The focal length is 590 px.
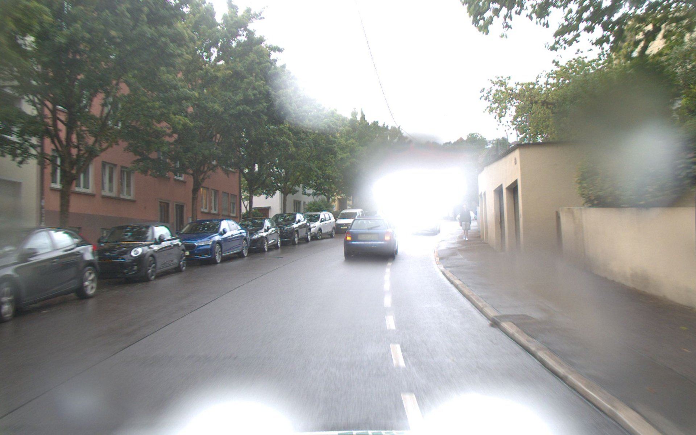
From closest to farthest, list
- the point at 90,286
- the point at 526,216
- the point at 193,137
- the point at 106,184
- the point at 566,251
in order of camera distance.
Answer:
the point at 90,286
the point at 566,251
the point at 526,216
the point at 193,137
the point at 106,184

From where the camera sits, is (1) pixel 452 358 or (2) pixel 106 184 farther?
(2) pixel 106 184

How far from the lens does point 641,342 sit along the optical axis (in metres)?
6.40

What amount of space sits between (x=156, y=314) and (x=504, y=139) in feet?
51.7

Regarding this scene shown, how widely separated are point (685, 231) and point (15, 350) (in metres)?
8.91

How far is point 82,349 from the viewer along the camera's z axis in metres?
6.69

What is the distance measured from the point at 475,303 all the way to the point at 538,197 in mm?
7282

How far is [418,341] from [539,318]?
1.89 meters

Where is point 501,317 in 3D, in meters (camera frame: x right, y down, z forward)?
(2.11, 1.41, 8.35)

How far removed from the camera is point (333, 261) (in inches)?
742

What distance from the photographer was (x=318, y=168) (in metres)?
41.6

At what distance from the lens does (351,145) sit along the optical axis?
4639 centimetres

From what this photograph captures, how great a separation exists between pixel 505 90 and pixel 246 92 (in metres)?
11.0

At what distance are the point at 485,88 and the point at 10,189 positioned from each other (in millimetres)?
18546

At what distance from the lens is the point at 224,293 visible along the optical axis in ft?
37.5

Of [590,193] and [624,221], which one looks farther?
[590,193]

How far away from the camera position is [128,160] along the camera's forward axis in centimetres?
2671

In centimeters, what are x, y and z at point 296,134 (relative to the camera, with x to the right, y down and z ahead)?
(-308, -408, 3147)

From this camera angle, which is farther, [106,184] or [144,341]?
[106,184]

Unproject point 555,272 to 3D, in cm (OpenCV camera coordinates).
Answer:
(453, 125, 1316)

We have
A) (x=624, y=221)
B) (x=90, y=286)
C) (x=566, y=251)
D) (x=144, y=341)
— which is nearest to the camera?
(x=144, y=341)

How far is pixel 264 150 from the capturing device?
3172 cm

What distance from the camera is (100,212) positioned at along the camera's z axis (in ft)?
80.4
